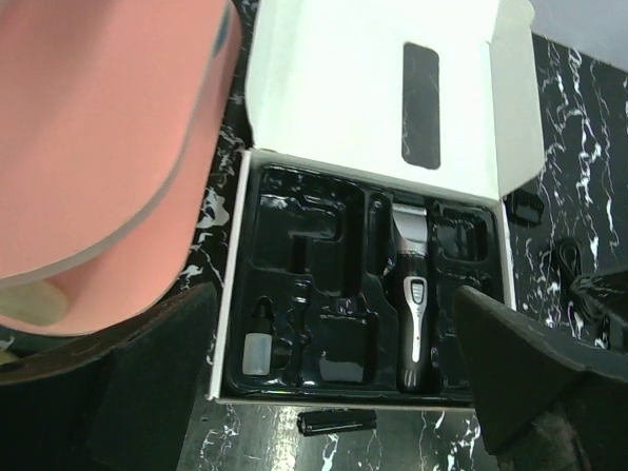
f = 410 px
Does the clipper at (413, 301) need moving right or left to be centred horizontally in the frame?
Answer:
left
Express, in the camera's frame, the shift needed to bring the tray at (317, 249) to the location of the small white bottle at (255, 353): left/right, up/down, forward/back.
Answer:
left: 44 millimetres, then down: 79 millimetres, then back: 82 millimetres
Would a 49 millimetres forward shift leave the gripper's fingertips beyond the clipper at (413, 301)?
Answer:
no
